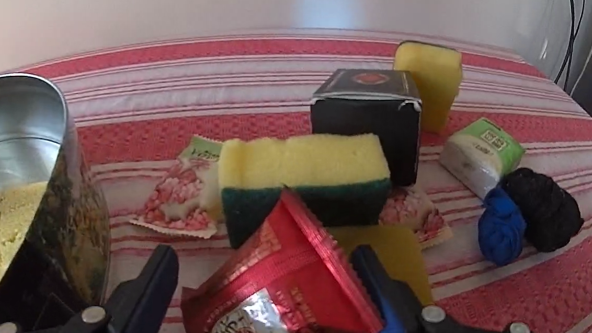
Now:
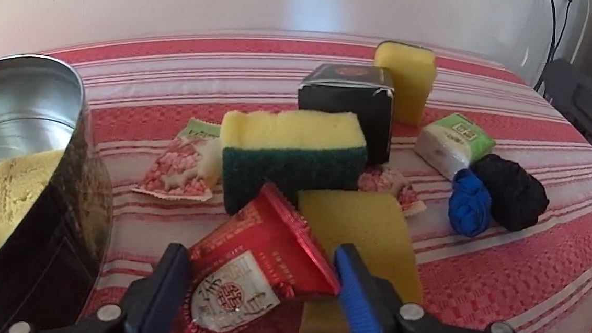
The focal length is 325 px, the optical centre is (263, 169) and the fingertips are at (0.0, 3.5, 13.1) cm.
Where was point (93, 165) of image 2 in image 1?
[82, 203]
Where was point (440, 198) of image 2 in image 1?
[468, 217]
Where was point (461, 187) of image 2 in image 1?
[493, 209]
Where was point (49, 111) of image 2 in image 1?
[42, 130]
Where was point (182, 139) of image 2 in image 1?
[184, 162]
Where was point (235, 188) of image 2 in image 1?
[239, 227]
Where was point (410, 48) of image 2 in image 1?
[433, 49]
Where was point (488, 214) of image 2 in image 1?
[522, 239]
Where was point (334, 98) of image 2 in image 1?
[352, 113]
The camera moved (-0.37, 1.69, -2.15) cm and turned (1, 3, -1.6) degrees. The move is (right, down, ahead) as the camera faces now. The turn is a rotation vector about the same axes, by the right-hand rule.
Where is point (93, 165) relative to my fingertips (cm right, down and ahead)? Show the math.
Same point in image 1: (82, 203)
Lens distortion: too large to triangulate
Depth by eye ≈ 14.6 cm
Right of the camera ≈ -8.4 cm
Down from the camera ≈ -0.2 cm
From the fingertips = (right, down, depth) - fingertips = (-8.4, -0.2, 14.6) - (0.0, 3.5, 13.1) = (-8.4, -3.7, 1.5) cm
Between the fingers? no
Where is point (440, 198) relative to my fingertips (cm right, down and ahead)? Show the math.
Same point in image 1: (468, 217)
Lens distortion: too large to triangulate
Depth by eye ≈ 19.9 cm
Right of the camera ≈ 12.2 cm
Down from the camera ≈ 2.0 cm
From the fingertips = (right, down, depth) - fingertips = (12.2, 2.0, 19.9) - (0.0, 3.5, 13.1) = (12.2, -1.5, 6.8) cm
Between the fingers? no
